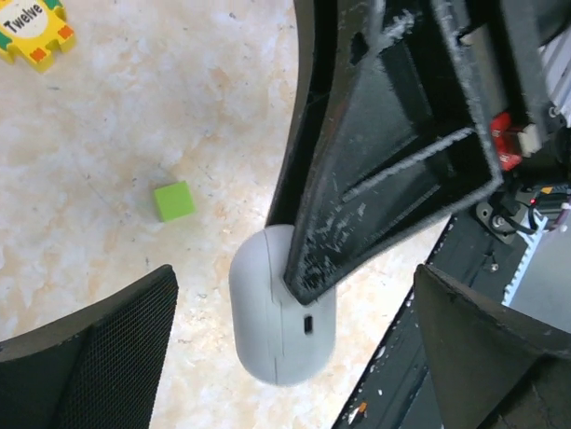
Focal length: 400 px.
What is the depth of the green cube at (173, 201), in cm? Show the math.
Real size ≈ 2.7 cm
Endpoints: (156, 207), (191, 195)
Size in the image = √((191 - 156)² + (207 - 195)²) = 37 px
Distance from the camera = focal length · real size / size in the image = 400 · 2.7 / 37 = 29.2 cm
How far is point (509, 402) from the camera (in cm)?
8.3
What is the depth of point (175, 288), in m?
0.15
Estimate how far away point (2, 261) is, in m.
0.28
